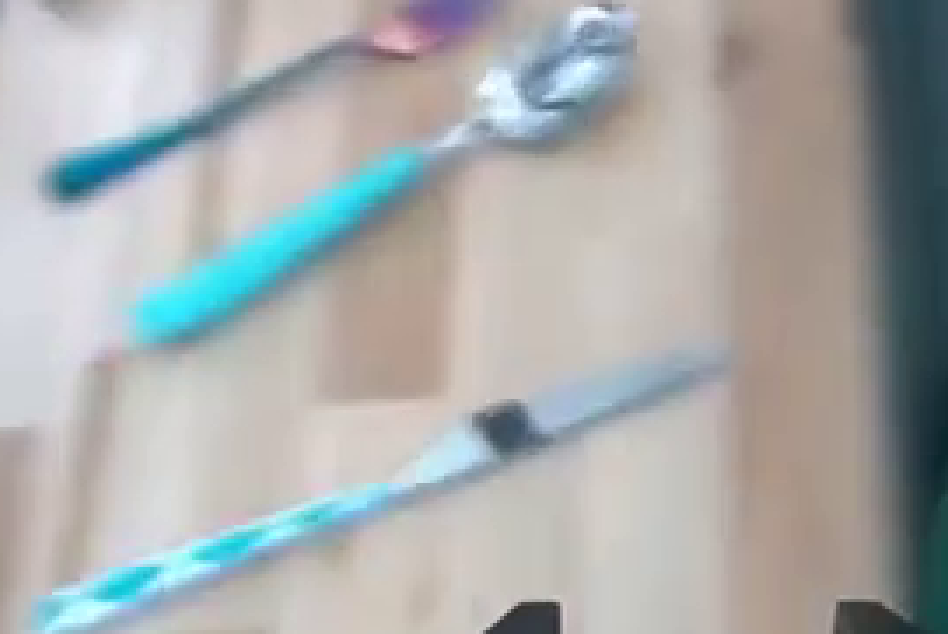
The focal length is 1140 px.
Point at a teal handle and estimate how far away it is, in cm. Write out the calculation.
Location: (190, 302)
Edges: (134, 337), (430, 165)
Apparent span = √((430 - 134)² + (337 - 165)²) = 342 px
Real span ≈ 11.7 cm
Distance from the camera = focal length · real span / apparent span = 1140 · 11.7 / 342 = 39.0 cm
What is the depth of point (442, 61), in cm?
41.5
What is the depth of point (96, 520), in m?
0.378
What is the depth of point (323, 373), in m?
0.378
